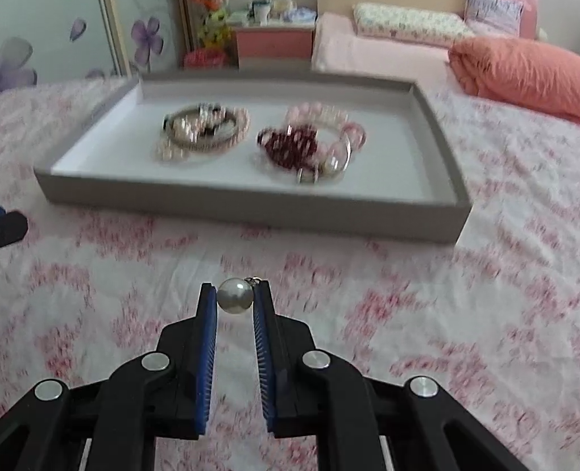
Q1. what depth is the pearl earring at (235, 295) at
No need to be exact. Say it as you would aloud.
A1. one hundred twenty millimetres

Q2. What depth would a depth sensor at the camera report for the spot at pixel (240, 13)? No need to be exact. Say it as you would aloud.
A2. one thousand seven hundred fifty-seven millimetres

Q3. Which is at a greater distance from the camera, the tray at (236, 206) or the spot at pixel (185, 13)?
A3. the spot at pixel (185, 13)

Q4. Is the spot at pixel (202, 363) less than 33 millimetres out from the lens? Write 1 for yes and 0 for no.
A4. 0

